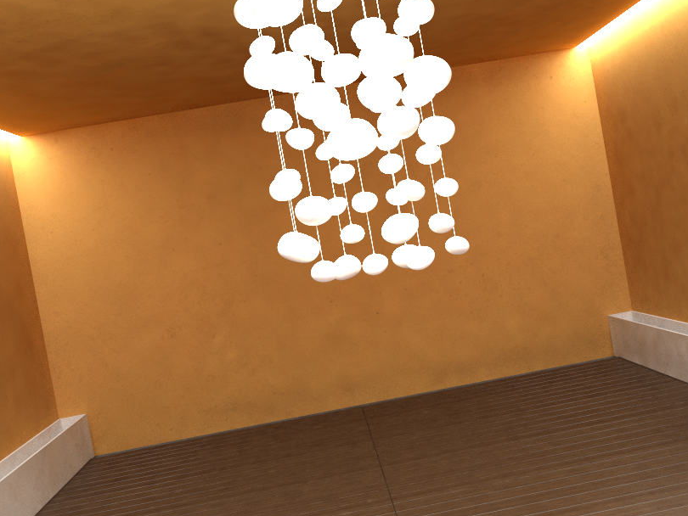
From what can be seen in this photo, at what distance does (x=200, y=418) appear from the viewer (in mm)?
7073

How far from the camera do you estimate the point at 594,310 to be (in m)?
7.23

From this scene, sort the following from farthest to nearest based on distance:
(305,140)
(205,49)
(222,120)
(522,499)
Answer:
(222,120) > (205,49) > (522,499) > (305,140)

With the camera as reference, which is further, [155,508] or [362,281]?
[362,281]

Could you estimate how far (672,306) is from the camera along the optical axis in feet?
21.0

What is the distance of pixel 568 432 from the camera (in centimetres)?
515

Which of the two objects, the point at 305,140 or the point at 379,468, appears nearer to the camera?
the point at 305,140

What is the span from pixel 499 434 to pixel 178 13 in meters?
3.54

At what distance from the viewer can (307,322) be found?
710 centimetres

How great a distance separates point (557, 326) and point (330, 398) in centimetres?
228

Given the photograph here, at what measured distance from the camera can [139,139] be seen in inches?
275

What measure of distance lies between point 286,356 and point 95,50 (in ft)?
11.2

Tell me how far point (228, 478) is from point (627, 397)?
306 cm

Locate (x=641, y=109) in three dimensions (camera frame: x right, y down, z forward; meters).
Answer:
(2.52, -1.26, 6.29)

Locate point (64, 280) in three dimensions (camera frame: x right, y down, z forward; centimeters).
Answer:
(-256, 21, 698)

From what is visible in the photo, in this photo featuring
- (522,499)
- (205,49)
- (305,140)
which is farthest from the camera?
(205,49)

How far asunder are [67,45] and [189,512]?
3015mm

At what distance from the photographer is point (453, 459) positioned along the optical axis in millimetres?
5029

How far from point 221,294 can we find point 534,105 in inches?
137

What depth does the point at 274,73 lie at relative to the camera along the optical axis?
6.72 feet

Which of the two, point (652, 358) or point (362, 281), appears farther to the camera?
point (362, 281)

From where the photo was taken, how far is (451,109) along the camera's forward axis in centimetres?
711

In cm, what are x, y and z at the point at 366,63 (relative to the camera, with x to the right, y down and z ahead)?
(6, -53, 204)
